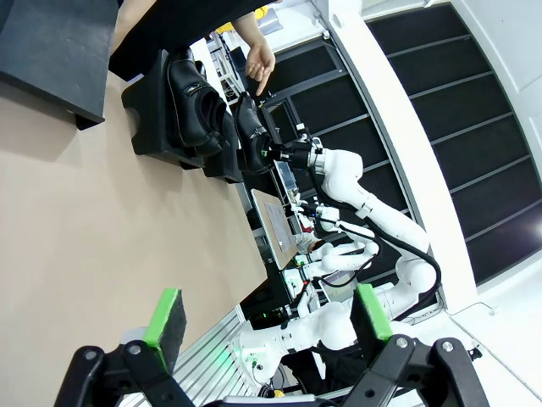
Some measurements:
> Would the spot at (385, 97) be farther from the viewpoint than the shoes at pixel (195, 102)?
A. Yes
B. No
A
